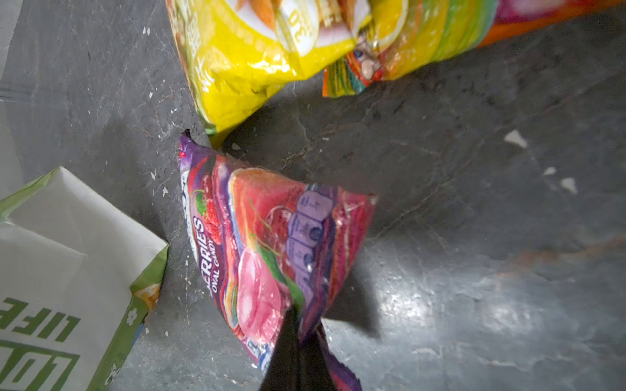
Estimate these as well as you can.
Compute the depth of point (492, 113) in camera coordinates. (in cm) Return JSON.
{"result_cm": 9.4}
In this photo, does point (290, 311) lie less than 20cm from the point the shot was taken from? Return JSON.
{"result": true}
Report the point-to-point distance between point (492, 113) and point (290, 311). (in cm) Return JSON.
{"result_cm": 11.5}
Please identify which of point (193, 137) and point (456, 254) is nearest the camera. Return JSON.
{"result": "point (456, 254)"}
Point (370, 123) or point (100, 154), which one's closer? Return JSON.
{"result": "point (370, 123)"}
